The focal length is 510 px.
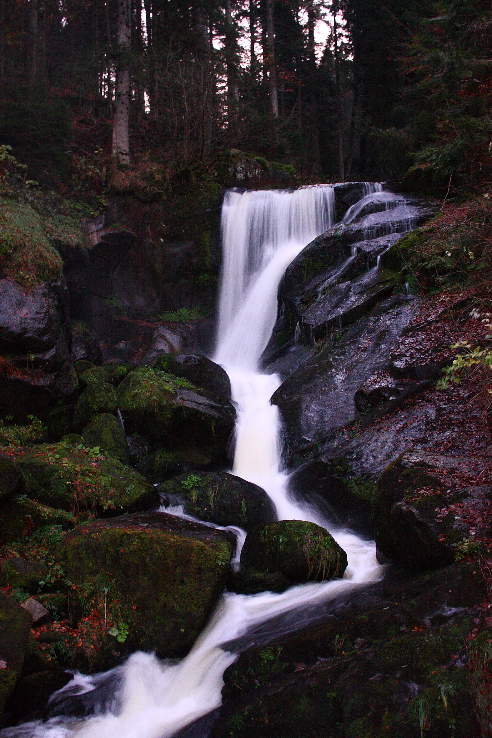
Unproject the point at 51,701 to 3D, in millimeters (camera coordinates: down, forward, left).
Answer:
(2960, 4566, 1736)

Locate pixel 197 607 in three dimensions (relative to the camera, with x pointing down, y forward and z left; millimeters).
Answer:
(2488, 5352, 509)

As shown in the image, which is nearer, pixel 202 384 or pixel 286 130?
pixel 202 384

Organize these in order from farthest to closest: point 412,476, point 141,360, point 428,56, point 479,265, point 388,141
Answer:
point 388,141, point 141,360, point 428,56, point 479,265, point 412,476

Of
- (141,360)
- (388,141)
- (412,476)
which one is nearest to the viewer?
(412,476)

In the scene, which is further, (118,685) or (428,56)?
(428,56)

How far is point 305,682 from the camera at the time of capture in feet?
13.4

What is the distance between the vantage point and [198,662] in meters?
5.12

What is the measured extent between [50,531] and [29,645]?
6.04 ft

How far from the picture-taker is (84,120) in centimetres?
2141

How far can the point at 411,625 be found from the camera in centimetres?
430

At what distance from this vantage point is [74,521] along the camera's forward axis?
21.5 ft

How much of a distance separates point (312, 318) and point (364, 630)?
7.59 meters

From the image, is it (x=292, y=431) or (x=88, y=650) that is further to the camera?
(x=292, y=431)

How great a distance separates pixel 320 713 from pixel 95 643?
2368 mm

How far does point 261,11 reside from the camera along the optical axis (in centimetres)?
2650

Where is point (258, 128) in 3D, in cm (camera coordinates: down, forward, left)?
(-950, 2025, -49)

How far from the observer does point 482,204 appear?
8.34 meters

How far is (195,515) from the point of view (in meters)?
7.75

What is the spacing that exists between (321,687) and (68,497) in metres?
4.26

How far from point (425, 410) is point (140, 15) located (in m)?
26.2

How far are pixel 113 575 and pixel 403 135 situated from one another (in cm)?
1829

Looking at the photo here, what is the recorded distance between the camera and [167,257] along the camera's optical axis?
1605cm
